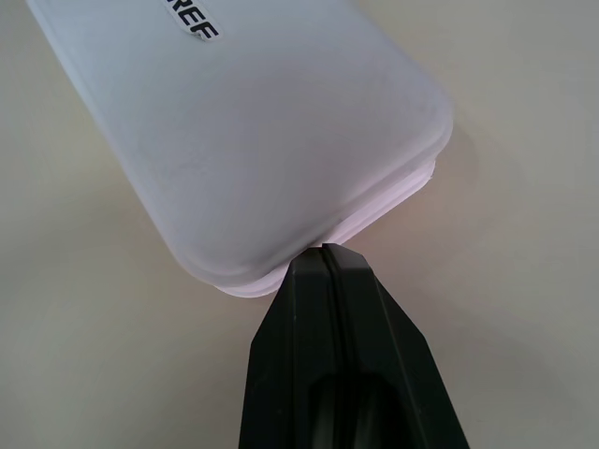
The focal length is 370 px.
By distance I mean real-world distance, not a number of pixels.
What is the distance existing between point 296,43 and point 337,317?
0.255ft

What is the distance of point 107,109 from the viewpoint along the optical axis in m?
0.102

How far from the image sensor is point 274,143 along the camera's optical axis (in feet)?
0.302

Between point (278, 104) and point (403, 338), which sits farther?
point (278, 104)

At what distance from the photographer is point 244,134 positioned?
0.094m

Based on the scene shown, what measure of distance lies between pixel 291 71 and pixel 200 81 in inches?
1.00

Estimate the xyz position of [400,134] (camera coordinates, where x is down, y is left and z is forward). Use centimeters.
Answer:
(-2.2, -2.6, 9.2)

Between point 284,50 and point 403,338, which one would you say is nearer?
point 403,338

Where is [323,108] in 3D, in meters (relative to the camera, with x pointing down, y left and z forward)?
(-0.030, -0.007, 0.095)

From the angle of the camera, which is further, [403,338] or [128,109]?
[128,109]

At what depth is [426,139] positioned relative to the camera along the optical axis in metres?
0.092

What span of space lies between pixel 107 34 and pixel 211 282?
86mm

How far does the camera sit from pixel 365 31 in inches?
4.08

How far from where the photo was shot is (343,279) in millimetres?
70

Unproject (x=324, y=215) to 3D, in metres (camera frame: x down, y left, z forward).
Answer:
(-0.002, -0.007, 0.086)

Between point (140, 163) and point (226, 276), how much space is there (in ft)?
0.124

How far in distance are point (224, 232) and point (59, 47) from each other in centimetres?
8.6

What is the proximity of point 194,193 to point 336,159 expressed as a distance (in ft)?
0.116

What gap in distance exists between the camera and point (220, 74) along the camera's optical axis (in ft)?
0.336

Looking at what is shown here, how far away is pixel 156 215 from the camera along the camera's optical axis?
9.0cm

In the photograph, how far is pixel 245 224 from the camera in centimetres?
8.5
